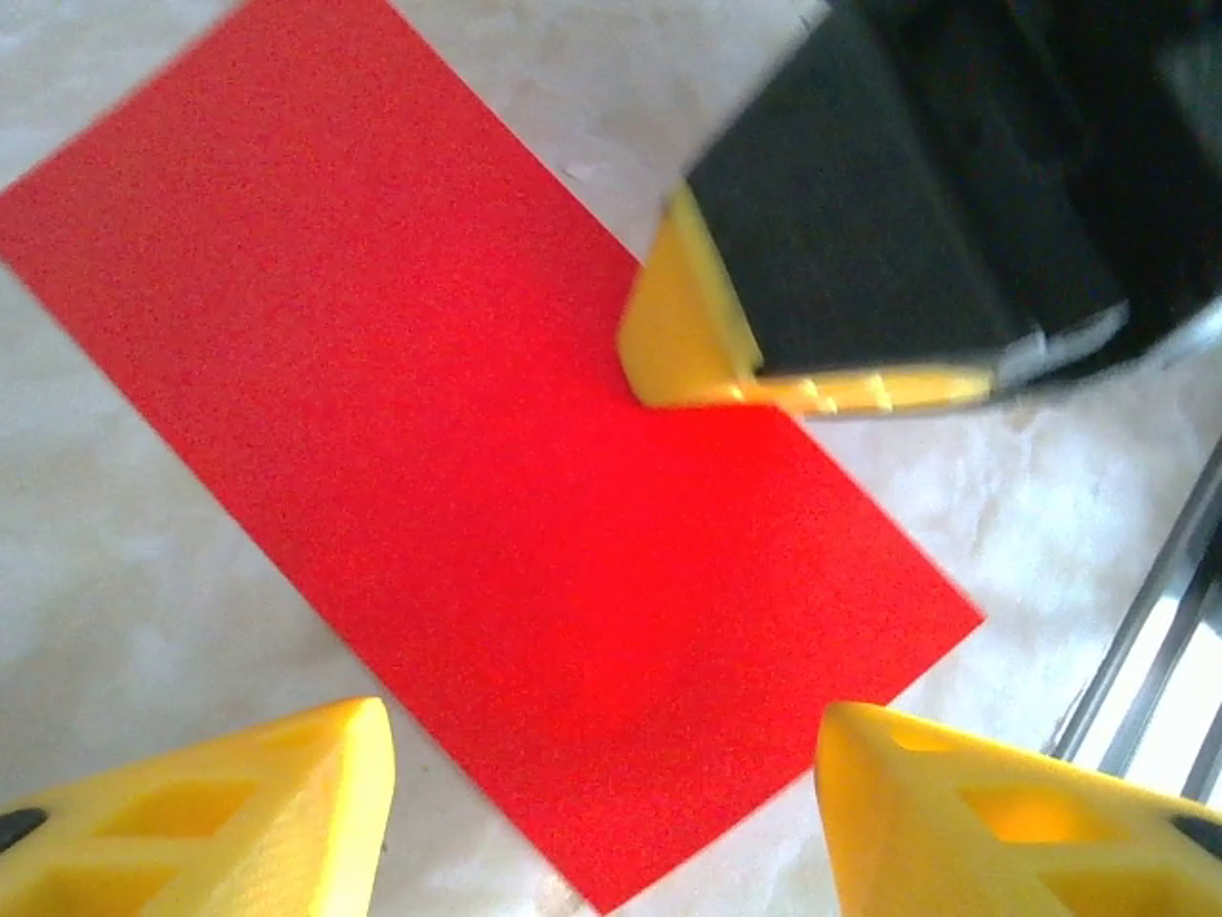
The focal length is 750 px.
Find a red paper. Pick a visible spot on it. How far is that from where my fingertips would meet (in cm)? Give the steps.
Where the fingertips would meet: pixel (605, 739), depth ≈ 9.4 cm
Red paper: pixel (354, 304), depth ≈ 17.6 cm
Forward = object depth - fingertip depth = 17.6 - 9.4 = 8.2 cm
Right of the fingertips ≈ -5.8 cm
Down from the fingertips ≈ -7.2 cm
Total distance = sqrt(forward^2 + right^2 + down^2) = sqrt(8.2^2 + (-5.8)^2 + (-7.2)^2) = 12.4 cm
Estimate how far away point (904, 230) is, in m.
0.104
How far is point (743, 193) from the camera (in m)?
0.115
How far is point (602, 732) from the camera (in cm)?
17.0
